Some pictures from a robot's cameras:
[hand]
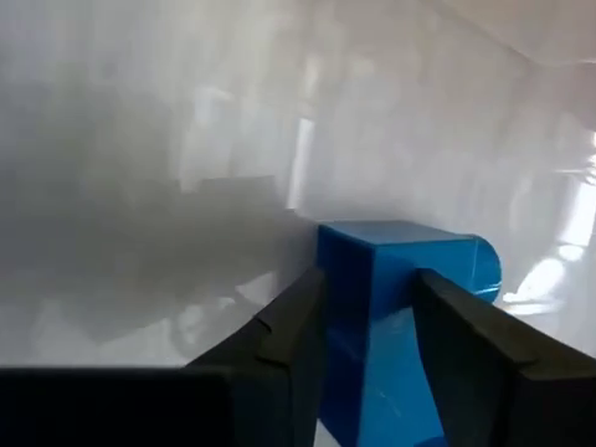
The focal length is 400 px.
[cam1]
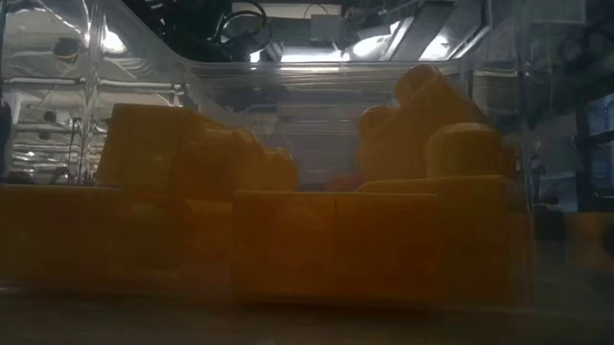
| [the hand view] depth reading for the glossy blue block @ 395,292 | 99 millimetres. |
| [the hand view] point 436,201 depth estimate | 148 millimetres. |
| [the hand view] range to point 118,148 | 102 millimetres. |
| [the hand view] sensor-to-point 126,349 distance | 111 millimetres. |
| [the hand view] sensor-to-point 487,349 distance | 63 millimetres. |
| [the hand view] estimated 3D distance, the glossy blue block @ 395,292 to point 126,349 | 73 millimetres. |
